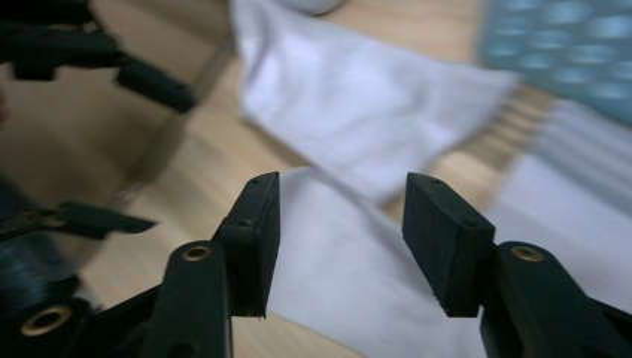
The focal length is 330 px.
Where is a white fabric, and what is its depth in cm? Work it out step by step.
Location: (367, 106)
Edge pixels: (331, 177), (374, 40)
Apparent size = √((374 − 331)² + (177 − 40)²) = 144 px
True size ≈ 8.6 cm
Distance from the camera = focal length × true size / apparent size = 330 × 8.6 / 144 = 19.7 cm
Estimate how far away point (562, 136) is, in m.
0.151
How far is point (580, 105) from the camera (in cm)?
14.7
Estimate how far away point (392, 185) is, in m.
0.168
